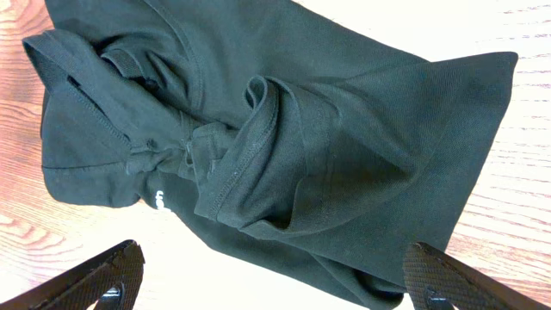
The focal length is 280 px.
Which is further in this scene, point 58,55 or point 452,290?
point 58,55

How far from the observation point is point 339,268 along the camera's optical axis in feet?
0.70

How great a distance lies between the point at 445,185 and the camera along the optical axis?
19.3 cm

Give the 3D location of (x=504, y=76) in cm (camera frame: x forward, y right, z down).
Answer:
(17.5, 14.6, -4.9)

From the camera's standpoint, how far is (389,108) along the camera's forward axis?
0.640ft

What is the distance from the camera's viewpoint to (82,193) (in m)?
0.28

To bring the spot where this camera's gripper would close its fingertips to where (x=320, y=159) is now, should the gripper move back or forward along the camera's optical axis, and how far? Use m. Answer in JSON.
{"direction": "forward", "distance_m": 0.110}

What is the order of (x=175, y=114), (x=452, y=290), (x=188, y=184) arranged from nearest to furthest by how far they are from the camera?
(x=452, y=290) → (x=175, y=114) → (x=188, y=184)

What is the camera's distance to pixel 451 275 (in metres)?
0.07

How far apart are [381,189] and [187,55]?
0.629ft

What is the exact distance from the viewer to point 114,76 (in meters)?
0.24

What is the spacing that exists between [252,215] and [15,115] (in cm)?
36.6

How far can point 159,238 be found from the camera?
0.967 feet

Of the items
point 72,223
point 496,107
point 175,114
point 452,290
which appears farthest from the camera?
point 72,223

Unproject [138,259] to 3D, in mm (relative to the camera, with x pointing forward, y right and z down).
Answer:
(93, -45, 36)

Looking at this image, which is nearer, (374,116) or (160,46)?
(374,116)

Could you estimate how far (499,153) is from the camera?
0.18m

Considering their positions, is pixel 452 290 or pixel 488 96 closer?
pixel 452 290

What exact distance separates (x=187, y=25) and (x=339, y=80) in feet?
0.45

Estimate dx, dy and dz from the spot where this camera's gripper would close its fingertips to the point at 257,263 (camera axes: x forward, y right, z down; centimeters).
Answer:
(15.1, -1.3, 6.1)

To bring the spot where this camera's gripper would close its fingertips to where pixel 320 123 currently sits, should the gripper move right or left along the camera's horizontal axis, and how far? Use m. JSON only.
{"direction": "right", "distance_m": 0.034}

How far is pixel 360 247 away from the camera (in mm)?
207

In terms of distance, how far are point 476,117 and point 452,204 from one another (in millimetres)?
61

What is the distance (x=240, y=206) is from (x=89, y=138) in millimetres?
179

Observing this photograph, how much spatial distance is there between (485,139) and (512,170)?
0.087 feet

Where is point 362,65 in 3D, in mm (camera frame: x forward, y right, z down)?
(203, 66, -64)

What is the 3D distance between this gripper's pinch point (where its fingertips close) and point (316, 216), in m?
0.11
